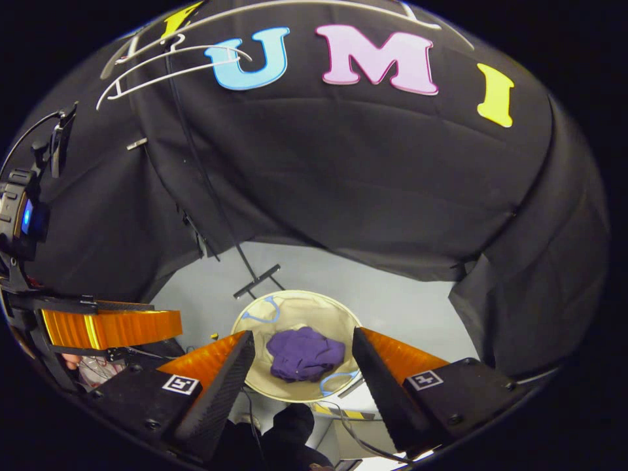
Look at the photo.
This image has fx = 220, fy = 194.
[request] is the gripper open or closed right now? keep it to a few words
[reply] open, fingers apart
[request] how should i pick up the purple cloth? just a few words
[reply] pinch a fold and lift gently
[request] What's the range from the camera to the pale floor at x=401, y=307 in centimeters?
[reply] 92.2
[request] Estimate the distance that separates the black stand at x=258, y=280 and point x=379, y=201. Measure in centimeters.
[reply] 70.9
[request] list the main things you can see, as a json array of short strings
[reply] ["purple cloth", "round cream container", "black curtain", "colorful letters", "white wire hangers", "gripper fingers"]
